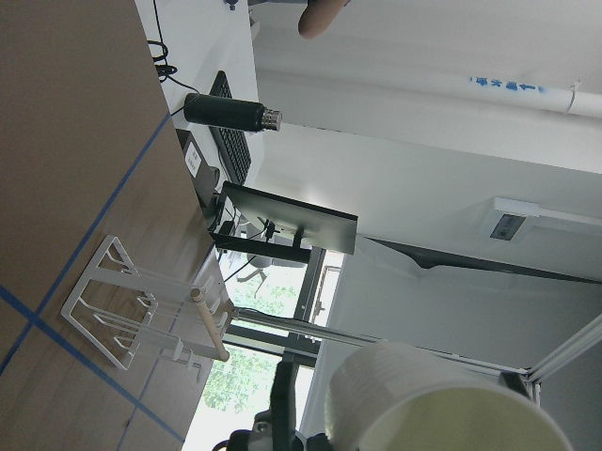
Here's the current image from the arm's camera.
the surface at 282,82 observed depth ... 8 feet
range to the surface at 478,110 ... 8 feet
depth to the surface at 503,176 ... 8 feet
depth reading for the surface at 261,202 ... 3 feet
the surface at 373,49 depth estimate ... 8 feet
